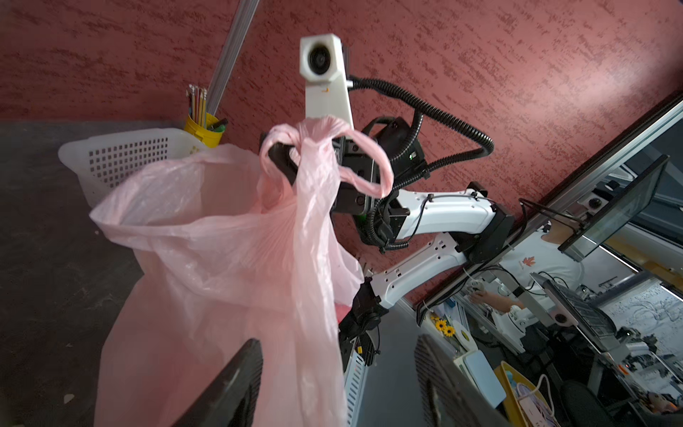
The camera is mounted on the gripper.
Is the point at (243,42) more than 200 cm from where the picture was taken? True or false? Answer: false
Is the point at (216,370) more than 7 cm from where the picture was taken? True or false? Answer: true
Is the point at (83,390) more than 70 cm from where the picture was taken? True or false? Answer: false
